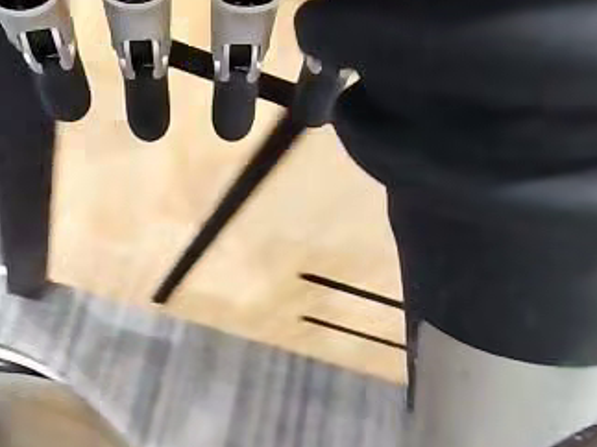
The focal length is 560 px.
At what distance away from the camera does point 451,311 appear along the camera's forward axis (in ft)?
0.260

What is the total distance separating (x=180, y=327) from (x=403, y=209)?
60.5 cm

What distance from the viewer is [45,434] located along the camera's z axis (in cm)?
17.3

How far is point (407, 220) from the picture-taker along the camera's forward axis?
7.6cm

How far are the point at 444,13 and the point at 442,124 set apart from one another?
0.040ft

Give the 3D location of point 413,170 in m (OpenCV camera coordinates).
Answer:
(0.013, -0.006, 0.069)

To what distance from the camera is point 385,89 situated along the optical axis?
0.066 m

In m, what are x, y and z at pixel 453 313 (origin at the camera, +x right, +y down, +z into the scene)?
(0.020, 0.012, 0.079)

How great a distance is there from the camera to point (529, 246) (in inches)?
2.66

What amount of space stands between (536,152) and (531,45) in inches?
0.47

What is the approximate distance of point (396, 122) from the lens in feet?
0.224

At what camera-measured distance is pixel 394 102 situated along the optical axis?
0.067 metres

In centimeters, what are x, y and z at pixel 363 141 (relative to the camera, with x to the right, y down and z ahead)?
(0.8, -1.0, 7.3)

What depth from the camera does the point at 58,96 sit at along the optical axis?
14.4 centimetres

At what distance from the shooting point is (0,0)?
109 mm
